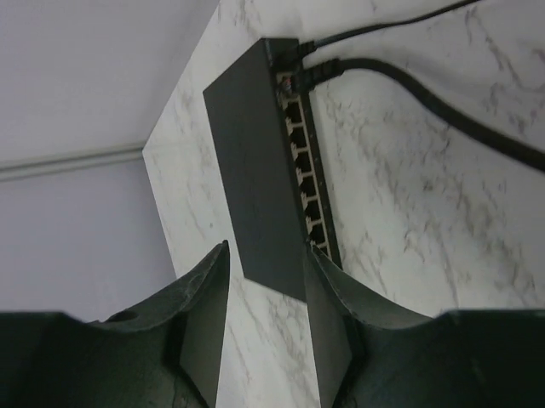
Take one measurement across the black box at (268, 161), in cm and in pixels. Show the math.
Actual span: about 15.8 cm
Edge pixels: (247, 51), (296, 298)
Span in the image = sqrt((296 - 247)^2 + (298 - 51)^2) = 252 px
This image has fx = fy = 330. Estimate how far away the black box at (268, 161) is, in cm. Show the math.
Distance from the camera = focal length * actual span / span in the image = 330 * 15.8 / 252 = 20.7 cm
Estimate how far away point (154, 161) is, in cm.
59.0
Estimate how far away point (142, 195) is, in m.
0.691
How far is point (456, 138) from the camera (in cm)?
13.0
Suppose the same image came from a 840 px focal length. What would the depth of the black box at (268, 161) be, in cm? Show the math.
Distance from the camera = focal length * actual span / span in the image = 840 * 15.8 / 252 = 52.7 cm
